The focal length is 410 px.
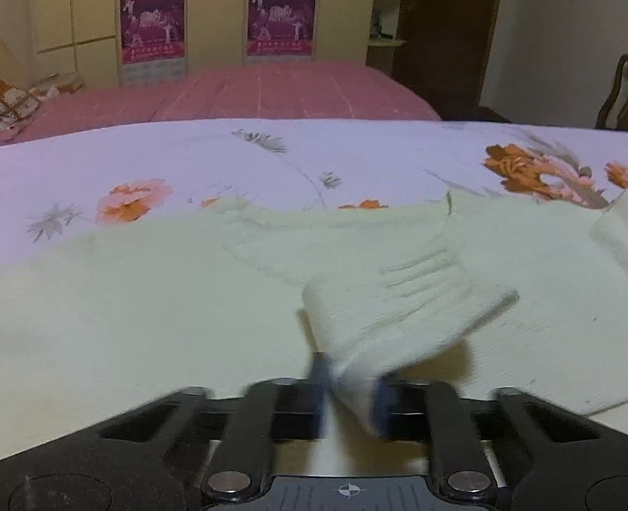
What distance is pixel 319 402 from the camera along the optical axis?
9.7 cm

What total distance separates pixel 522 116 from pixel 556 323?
10.846 ft

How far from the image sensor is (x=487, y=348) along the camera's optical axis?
172mm

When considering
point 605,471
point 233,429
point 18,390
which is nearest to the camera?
point 605,471

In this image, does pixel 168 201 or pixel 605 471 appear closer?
pixel 605 471

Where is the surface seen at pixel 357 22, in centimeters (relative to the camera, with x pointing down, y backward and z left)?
(-142.6, -222.4, -23.6)

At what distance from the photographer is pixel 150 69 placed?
214.8cm

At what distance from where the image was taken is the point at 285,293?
21.2 centimetres

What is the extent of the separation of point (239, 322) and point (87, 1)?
2561 mm

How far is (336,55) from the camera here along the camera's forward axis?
2330 millimetres

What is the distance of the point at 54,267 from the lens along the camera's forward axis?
9.05 inches

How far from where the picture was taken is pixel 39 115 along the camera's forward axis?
1.464m

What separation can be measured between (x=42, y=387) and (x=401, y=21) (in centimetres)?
320.0

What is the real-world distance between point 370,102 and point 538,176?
112.0 cm

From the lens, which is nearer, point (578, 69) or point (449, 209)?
point (449, 209)

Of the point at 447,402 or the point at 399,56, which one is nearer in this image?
the point at 447,402

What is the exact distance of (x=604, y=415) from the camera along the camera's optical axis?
14.9 centimetres

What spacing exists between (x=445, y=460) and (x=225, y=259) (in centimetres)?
18.6

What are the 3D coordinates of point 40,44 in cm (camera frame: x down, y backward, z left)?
(-128.3, -184.9, 170.4)

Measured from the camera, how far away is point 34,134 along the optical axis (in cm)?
127.3

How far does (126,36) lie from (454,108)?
258.1 cm

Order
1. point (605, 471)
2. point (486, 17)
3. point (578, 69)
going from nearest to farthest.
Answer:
point (605, 471), point (578, 69), point (486, 17)

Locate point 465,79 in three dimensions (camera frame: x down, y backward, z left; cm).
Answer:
(-149.7, -306.6, -124.3)
